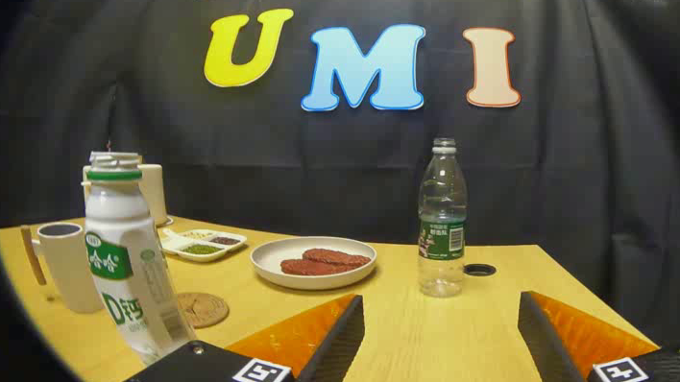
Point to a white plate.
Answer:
(276, 272)

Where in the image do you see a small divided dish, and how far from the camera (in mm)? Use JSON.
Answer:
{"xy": [204, 244], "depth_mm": 568}

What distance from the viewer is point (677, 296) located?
408 millimetres

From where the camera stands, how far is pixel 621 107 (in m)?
0.540

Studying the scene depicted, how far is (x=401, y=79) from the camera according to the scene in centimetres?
77.6

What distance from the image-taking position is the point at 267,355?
0.317 ft

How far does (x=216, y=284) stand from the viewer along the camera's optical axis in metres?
0.415

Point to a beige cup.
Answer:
(69, 264)

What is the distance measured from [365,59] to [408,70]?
0.423 ft

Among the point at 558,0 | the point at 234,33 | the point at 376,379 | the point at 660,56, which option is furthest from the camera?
the point at 234,33

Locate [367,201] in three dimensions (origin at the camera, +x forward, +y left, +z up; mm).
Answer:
(816, -70, -30)

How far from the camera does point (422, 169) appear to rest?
77.5cm

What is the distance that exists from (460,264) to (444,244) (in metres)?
0.042

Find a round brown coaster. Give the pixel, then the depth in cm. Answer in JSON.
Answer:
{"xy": [202, 309], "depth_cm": 32.2}

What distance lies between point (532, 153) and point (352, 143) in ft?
1.559

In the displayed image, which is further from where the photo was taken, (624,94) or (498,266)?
(624,94)

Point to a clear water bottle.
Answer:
(442, 221)

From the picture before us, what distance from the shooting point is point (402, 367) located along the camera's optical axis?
0.226 metres

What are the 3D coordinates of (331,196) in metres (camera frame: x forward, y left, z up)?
(0.840, 0.023, -0.016)

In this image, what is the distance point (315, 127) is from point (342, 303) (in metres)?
0.748

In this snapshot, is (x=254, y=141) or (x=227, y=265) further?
(x=254, y=141)

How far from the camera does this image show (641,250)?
0.498 meters

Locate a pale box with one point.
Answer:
(153, 190)
